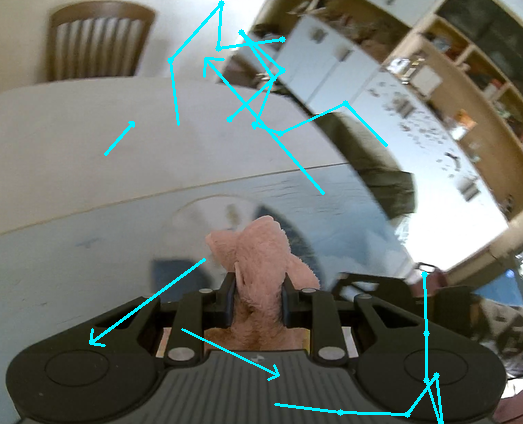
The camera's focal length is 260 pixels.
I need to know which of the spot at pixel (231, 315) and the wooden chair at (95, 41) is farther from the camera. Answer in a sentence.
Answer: The wooden chair at (95, 41) sits farther back.
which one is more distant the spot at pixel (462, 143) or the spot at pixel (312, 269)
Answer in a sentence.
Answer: It's the spot at pixel (462, 143).
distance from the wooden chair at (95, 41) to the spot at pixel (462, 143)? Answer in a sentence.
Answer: I get 2.431 m.
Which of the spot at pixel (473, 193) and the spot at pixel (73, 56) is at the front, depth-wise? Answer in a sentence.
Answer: The spot at pixel (73, 56) is closer to the camera.
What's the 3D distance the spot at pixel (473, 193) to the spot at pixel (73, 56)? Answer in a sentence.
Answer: That's roughly 2.509 m.
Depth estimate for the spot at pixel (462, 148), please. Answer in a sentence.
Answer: Its depth is about 1.518 m.
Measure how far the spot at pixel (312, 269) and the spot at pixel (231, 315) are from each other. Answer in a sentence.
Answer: It's about 0.293 m.
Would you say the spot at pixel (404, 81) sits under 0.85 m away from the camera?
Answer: No
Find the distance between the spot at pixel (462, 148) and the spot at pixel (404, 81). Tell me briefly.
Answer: 0.731 m or so.
